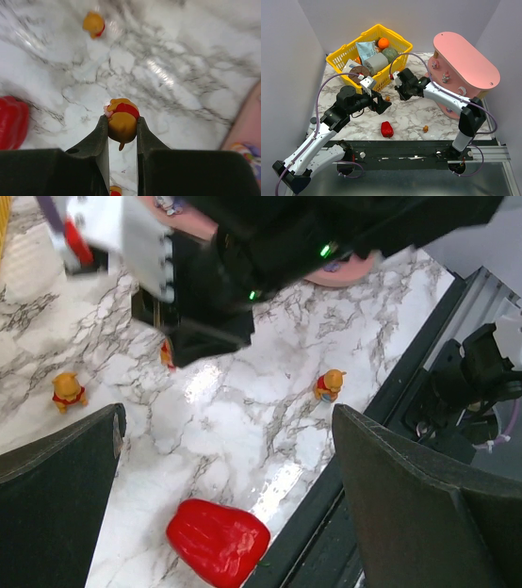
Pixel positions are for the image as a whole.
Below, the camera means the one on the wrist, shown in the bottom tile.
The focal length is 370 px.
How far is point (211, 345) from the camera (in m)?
0.302
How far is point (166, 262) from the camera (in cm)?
24.5
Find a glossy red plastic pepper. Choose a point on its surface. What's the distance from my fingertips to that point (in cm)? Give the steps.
Where the fingertips would meet: pixel (227, 412), depth ≈ 14.9 cm
Glossy red plastic pepper: pixel (217, 541), depth ≈ 32.6 cm
Ahead = object depth - fingertip depth = 32.6 - 14.9 = 17.7 cm
Right of the fingertips ≈ -1.6 cm
Down from the fingertips ≈ 13.7 cm
Distance = √(ahead² + right² + down²) = √(17.7² + (-1.6)² + 13.7²) = 22.4 cm
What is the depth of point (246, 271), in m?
0.226
